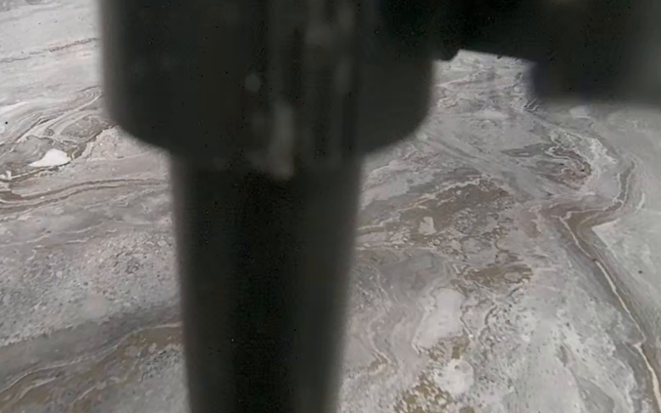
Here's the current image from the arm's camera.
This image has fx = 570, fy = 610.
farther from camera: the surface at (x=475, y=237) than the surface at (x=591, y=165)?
Nope.
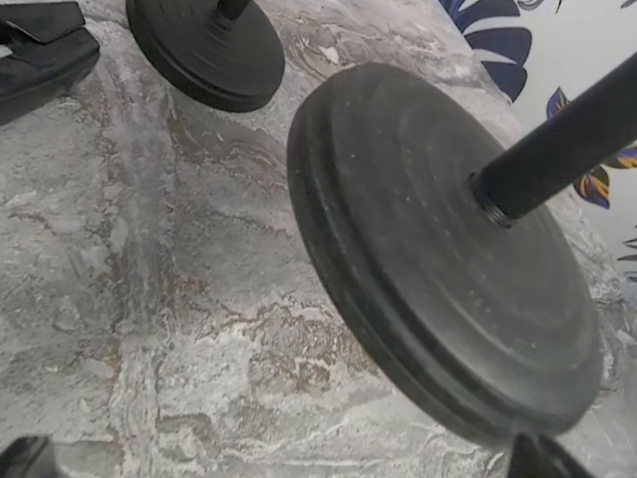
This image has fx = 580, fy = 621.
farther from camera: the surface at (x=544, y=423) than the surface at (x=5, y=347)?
Nope.
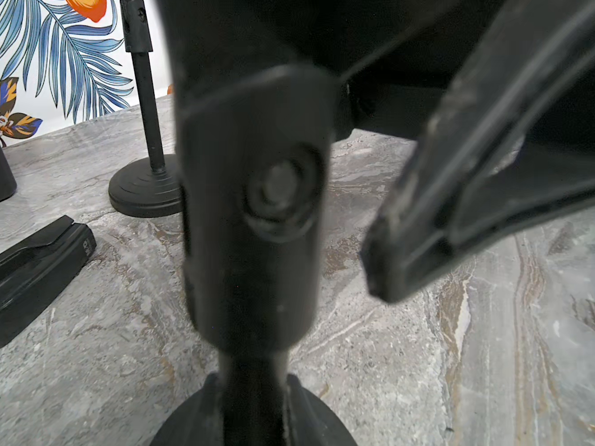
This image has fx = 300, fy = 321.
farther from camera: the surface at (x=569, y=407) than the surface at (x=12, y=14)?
Nope.
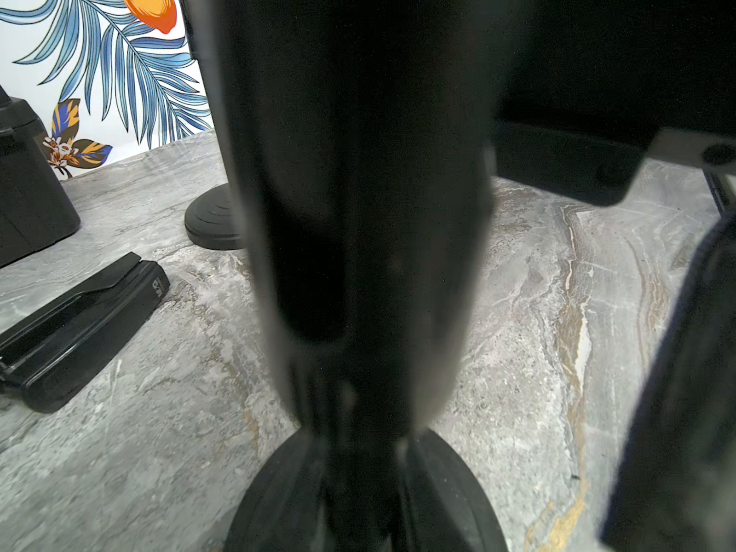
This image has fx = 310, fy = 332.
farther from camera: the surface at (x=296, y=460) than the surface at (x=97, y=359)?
Nope.
